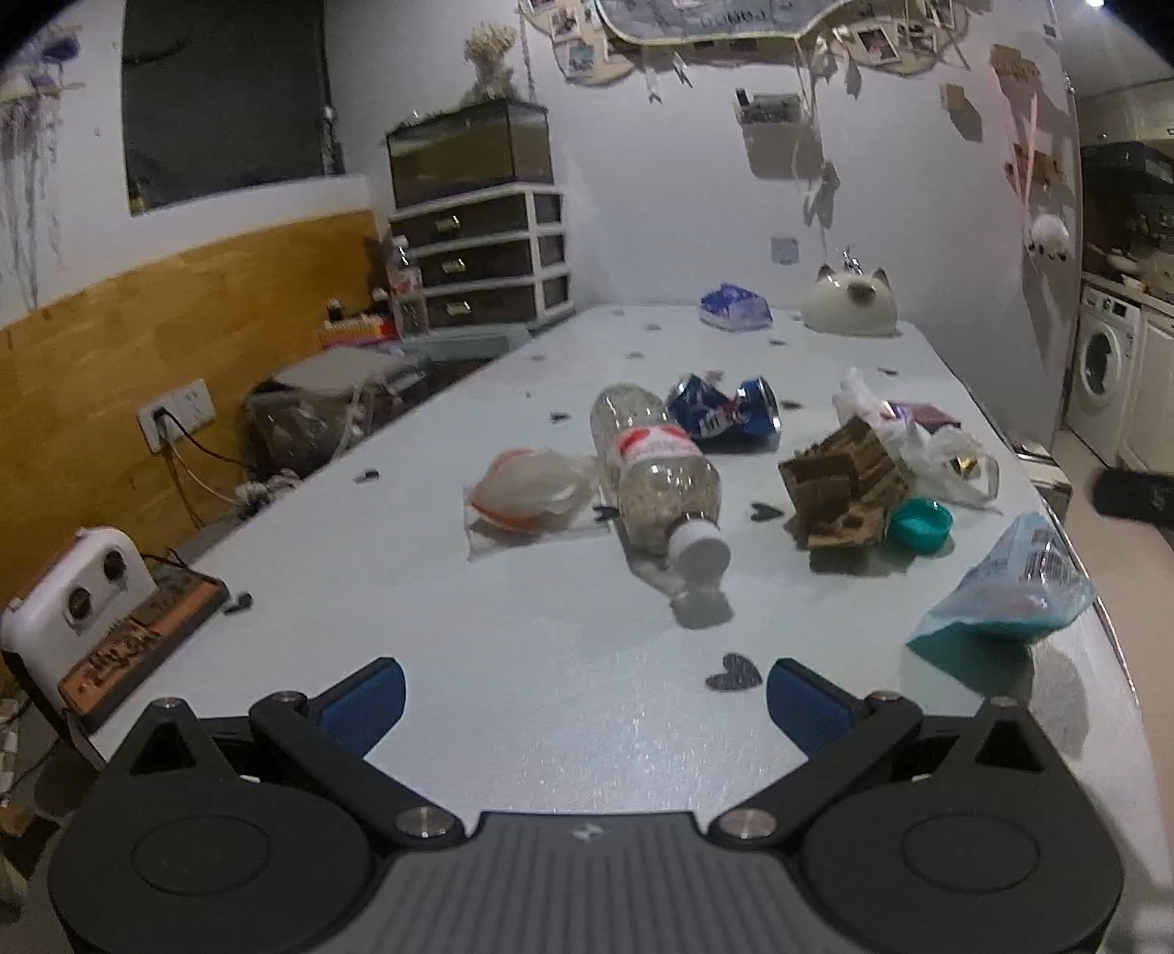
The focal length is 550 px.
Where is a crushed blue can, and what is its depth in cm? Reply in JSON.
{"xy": [743, 419], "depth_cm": 45.4}
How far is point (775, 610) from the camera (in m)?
0.294
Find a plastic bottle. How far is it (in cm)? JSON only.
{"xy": [666, 488], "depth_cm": 31.9}
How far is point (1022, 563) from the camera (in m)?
0.215
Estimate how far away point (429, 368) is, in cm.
100.9
